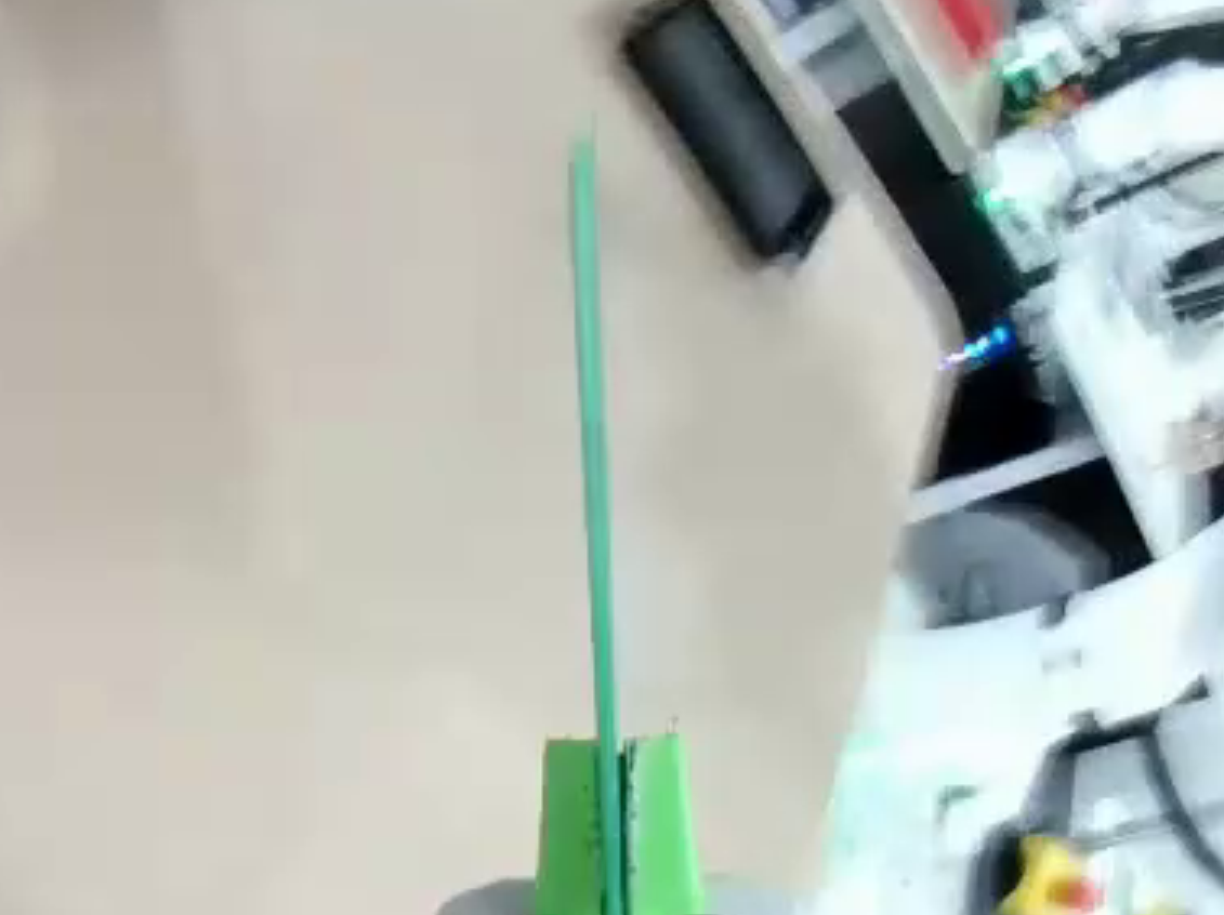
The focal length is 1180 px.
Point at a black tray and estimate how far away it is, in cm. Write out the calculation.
Location: (725, 124)
Endpoints: (651, 3), (808, 250)
Apparent size = √((808 - 651)² + (250 - 3)²) = 293 px
Physical size ≈ 18.7 cm
Depth = focal length × physical size / apparent size = 1180 × 18.7 / 293 = 75.3 cm
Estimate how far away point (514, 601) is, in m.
0.46
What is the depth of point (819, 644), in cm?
64.5
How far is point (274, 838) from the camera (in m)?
0.34
